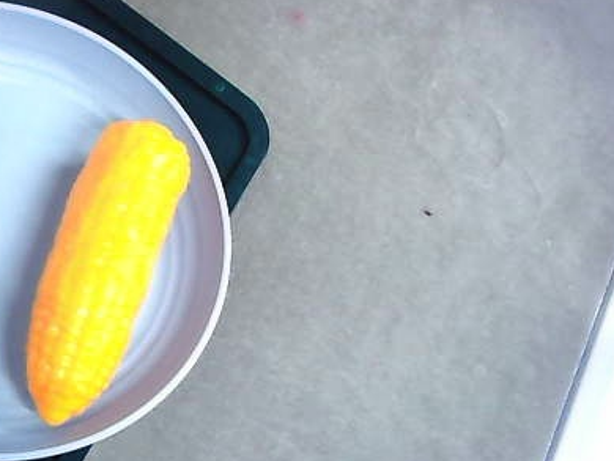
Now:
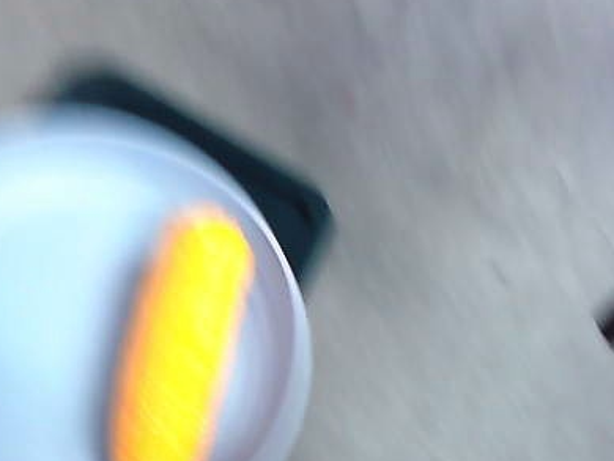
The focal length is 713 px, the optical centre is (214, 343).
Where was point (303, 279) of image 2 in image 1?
[230, 195]
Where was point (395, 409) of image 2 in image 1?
[311, 333]
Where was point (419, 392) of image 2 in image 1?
[336, 318]
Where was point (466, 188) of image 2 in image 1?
[405, 119]
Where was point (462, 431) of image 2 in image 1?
[372, 359]
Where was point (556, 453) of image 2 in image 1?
[459, 387]
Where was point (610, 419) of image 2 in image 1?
[513, 359]
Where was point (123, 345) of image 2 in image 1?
[40, 244]
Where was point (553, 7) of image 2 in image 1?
out of view
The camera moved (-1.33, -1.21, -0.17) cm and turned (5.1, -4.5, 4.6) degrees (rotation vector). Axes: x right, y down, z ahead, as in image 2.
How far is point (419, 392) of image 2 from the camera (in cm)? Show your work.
Match in image 1: (336, 318)
Lens distortion: small
Corrected for the turn = (336, 318) rotated by (-5.1, 4.5, -4.6) degrees = (395, 369)
Disparity in x = 395 − 419 = -24 px
Pixels from centre = 395 − 214 = 181 px
Depth = (focal length × move right − pixels from centre × move ahead) ÷ disparity = (713 × (-1.33) − 181 × (-0.17)) ÷ (-24) = (-948.29 − (-30.77)) ÷ (-24) = -917.52 ÷ (-24) = 38.2 cm
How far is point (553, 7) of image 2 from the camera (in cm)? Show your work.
Match in image 1: out of view, so can't triangulate
Depth by eye ≈ 49.0 cm
